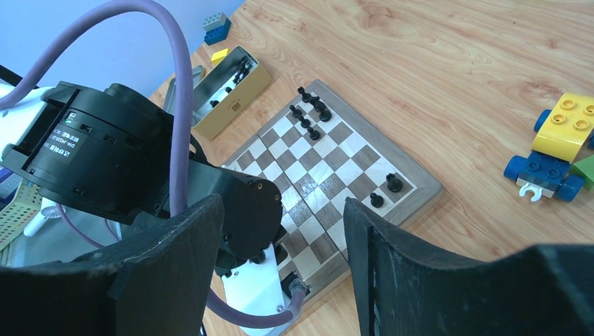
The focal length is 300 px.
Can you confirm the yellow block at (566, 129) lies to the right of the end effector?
Yes
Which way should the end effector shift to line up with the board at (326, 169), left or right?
Right, that's it.
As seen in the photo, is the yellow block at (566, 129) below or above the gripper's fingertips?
The yellow block at (566, 129) appears above the gripper's fingertips in the photo.
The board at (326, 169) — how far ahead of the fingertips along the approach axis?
Approximately 19.2 centimeters.
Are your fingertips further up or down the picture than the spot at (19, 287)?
In the picture, the fingertips appear further up.
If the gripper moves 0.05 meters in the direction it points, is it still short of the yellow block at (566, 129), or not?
Yes
